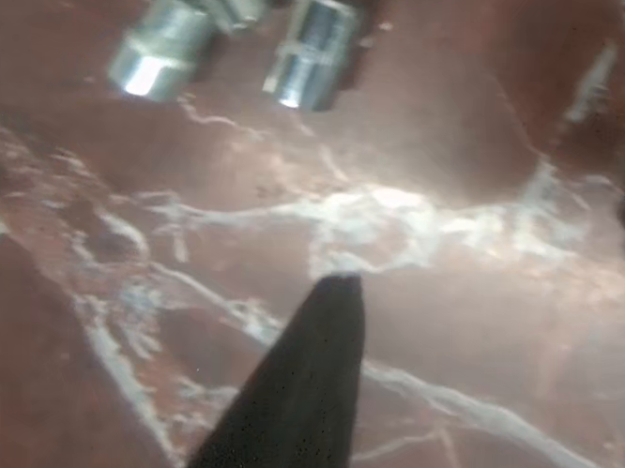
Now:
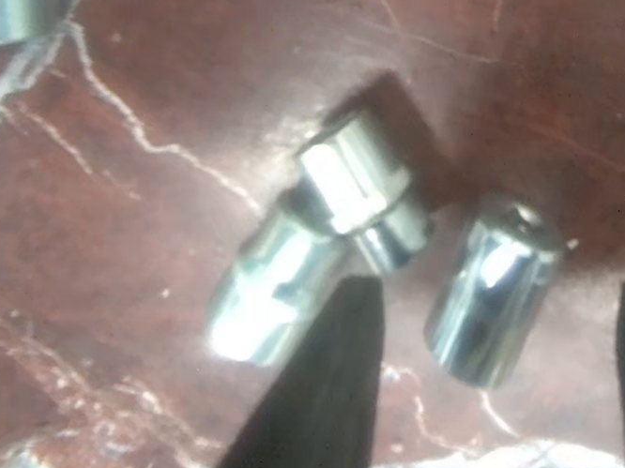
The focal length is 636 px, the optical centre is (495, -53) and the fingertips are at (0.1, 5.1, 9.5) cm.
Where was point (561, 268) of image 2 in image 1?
[378, 44]
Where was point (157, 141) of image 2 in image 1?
out of view
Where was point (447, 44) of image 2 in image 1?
out of view
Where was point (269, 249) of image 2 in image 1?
[155, 18]
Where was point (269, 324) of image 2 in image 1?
[155, 70]
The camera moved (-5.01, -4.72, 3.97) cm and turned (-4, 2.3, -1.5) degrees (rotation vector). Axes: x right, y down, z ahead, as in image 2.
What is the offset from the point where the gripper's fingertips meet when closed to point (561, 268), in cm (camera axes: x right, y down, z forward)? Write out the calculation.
Match in image 1: (378, 44)
Lens distortion: small
Corrected for the turn = (378, 44) rotated by (4, -2.3, 1.5) degrees = (351, -4)
Parallax in y = -4 - 268 = -272 px
Pixels from centre = -4 - (-53) = 49 px
Depth = (focal length * move down - pixels from centre * move ahead) / parallax = (636 * (-4.72) - 49 * 3.97) / (-272) = (-3001.92 - 194.53) / (-272) = -3196.45 / (-272) = 11.8 cm
Right of the camera: about 1.2 cm
Down from the camera: about 5.6 cm
Offset = (right, down, depth) - fingertips = (1.2, 5.6, 11.8) - (0.1, 5.1, 9.5) = (1.1, 0.5, 2.3) cm
Would the fingertips close on that exact spot? no
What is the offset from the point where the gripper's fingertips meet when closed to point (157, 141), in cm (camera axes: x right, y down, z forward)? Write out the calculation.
Match in image 1: out of view, so can't triangulate
Depth by eye: about 12.7 cm
Right of the camera: about -6.8 cm
Down from the camera: about 3.6 cm
Offset = (right, down, depth) - fingertips = (-6.8, 3.6, 12.7) - (0.1, 5.1, 9.5) = (-6.9, -1.5, 3.2) cm
Would the fingertips close on that exact spot? no
